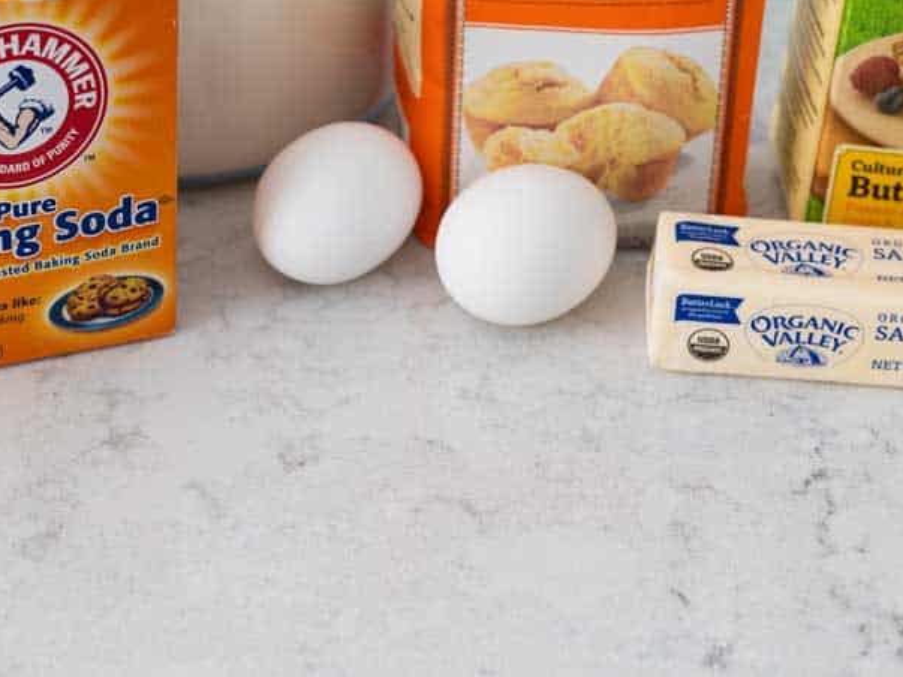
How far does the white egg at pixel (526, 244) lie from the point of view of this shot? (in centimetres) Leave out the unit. 89.4
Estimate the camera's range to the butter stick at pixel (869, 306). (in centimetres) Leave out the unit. 88.8
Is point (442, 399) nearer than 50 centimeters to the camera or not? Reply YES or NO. NO
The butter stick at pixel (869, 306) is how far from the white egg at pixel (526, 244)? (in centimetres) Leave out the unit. 9.8
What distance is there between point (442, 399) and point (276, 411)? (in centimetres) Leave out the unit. 4.8
